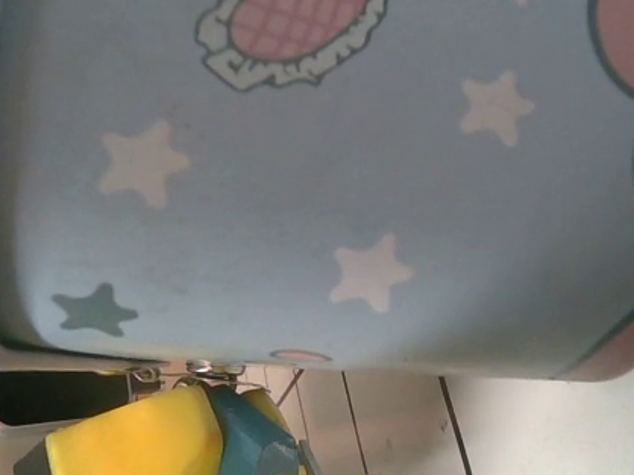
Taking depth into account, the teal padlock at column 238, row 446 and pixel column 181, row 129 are 73 mm apart.
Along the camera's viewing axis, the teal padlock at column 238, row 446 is 109 mm out.
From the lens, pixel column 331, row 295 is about 56 mm away.
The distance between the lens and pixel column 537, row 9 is 56 mm.
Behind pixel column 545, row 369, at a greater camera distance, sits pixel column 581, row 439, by 66 mm.
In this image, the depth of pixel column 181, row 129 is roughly 53 mm.
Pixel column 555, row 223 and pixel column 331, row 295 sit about 22 mm from each other.
